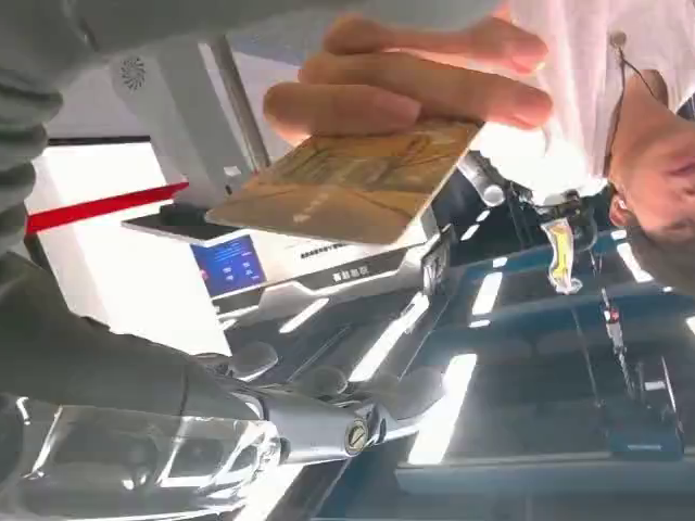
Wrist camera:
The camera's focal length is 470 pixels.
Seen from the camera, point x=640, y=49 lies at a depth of 65 centimeters.
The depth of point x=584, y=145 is 68 centimeters.
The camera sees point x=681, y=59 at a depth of 65 centimeters.
